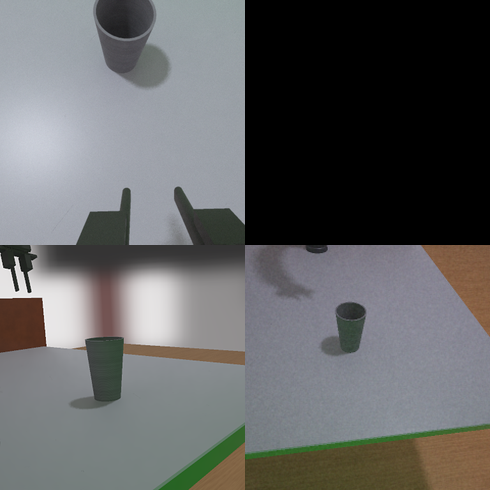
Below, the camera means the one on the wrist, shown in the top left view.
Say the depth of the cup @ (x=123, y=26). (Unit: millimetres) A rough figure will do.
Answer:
I'd estimate 362 millimetres.
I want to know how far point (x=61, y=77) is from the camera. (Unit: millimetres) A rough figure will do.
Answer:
Its depth is about 388 millimetres.
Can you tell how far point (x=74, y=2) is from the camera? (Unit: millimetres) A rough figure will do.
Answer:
Maybe 417 millimetres.
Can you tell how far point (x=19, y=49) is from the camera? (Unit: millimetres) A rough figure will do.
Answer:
It's roughly 395 millimetres from the lens.
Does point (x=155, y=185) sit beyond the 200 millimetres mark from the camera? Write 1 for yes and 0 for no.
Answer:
1
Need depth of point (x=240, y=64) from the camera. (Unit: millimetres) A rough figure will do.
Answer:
Depth: 407 millimetres.
